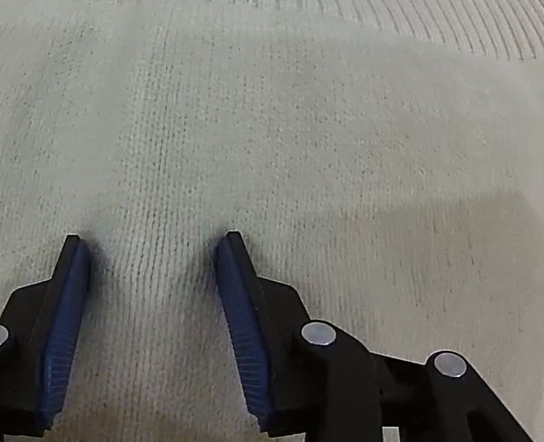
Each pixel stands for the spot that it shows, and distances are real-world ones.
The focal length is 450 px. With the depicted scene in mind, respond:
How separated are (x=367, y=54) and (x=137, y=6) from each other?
8.1 centimetres

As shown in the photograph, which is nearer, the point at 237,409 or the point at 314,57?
the point at 237,409

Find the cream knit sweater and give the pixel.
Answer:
(149, 116)

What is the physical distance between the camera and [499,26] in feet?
0.567

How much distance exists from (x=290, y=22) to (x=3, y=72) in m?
0.097

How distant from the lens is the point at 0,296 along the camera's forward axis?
0.099m

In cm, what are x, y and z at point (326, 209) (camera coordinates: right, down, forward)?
(1.5, -0.3, 12.5)

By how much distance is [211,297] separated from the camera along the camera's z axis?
0.367 feet

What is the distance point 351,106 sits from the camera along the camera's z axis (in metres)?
0.138

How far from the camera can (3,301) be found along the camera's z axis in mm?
99

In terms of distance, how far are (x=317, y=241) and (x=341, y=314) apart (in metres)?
0.021

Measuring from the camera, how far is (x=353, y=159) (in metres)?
0.132

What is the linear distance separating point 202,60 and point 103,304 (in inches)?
3.06

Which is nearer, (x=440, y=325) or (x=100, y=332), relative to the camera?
(x=100, y=332)

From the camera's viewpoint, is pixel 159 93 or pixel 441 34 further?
pixel 441 34

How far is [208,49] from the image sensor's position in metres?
0.133

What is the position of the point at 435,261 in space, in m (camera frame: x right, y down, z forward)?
(0.049, 0.013, 0.128)

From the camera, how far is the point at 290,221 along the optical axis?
122mm
